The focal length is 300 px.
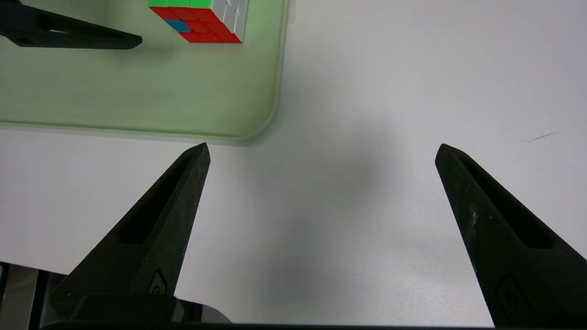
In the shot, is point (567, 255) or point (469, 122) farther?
point (469, 122)

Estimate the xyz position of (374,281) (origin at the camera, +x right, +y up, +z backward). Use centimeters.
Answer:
(6.0, -8.7, -22.6)

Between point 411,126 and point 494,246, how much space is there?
0.166m

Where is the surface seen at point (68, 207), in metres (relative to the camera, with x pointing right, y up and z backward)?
(-0.229, -0.041, -0.296)

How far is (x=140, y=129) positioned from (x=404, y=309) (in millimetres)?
278

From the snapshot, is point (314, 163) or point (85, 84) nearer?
point (314, 163)

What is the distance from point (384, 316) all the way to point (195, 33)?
0.279 m

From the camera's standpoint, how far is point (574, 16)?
0.703ft

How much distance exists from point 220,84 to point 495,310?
253 mm

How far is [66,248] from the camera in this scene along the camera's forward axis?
0.292 m

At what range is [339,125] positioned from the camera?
244 mm

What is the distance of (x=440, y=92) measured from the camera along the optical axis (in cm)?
22.9

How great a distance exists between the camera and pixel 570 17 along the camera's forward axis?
0.705 ft

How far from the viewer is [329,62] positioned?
25.0 cm

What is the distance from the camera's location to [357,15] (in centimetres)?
24.9

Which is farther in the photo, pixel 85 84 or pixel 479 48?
pixel 85 84

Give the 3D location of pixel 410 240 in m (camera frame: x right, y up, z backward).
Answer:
(0.086, -0.055, -0.223)

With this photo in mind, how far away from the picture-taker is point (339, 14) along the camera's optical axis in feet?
0.829

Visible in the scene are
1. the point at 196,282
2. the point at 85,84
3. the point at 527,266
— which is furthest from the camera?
the point at 85,84

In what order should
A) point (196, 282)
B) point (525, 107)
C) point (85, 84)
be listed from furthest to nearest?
point (85, 84) → point (196, 282) → point (525, 107)

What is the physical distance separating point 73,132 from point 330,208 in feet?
0.896

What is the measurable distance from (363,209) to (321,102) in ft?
0.309

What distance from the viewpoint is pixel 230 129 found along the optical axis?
26.3 cm
